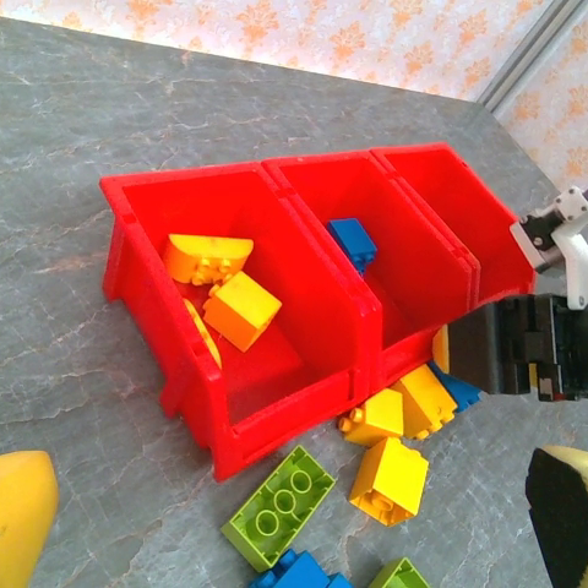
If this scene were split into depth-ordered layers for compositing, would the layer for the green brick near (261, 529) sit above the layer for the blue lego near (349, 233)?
Yes
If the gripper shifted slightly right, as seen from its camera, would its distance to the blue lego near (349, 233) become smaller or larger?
Smaller
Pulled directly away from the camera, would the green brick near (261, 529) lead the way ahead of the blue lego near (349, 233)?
No
